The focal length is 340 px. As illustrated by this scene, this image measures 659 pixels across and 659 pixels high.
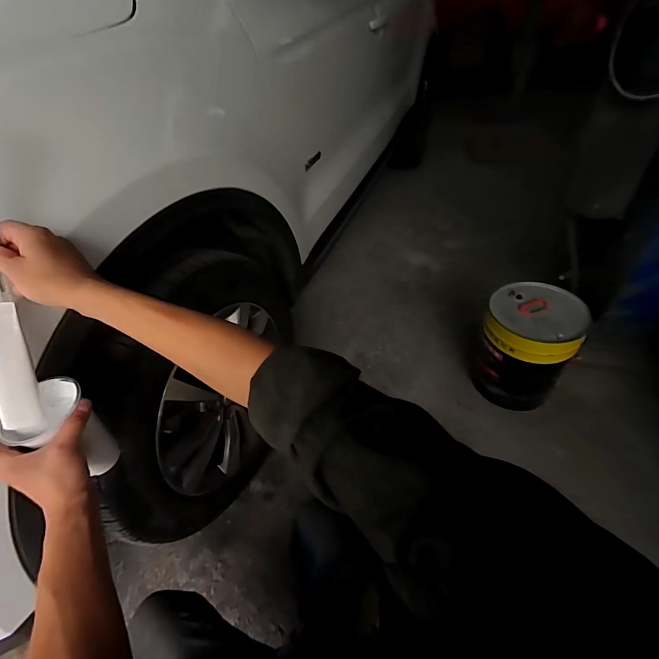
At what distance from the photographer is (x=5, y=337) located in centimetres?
36.8

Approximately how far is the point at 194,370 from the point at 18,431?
228 millimetres

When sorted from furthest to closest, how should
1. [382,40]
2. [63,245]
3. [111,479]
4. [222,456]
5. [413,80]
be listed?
[413,80], [382,40], [222,456], [111,479], [63,245]

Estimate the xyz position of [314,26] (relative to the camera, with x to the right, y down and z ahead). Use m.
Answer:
(-0.042, -0.826, 0.938)

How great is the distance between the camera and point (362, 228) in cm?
194.6

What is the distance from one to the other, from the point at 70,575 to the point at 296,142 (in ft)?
3.262

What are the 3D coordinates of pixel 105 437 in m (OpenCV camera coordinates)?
(-0.309, 0.149, 0.475)

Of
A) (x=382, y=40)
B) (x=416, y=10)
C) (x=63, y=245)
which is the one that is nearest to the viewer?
(x=63, y=245)

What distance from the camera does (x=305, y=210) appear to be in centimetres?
104.0

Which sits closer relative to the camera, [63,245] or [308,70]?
[63,245]

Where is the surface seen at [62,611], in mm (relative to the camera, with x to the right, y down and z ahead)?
(-233, 246, 301)

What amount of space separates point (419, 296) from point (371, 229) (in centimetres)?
54.5

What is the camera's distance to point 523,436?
105.5 centimetres

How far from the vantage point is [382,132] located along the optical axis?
1.594m

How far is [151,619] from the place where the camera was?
1.927 feet

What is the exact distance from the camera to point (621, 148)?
2.818 ft

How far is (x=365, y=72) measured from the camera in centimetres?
125.2

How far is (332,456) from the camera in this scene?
28.3cm

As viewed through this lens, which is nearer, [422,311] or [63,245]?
[63,245]

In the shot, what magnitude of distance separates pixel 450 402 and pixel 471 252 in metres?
0.597

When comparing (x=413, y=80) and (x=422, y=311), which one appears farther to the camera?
(x=413, y=80)

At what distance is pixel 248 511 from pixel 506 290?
3.298 feet

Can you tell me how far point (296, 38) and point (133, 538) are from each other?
1220 millimetres
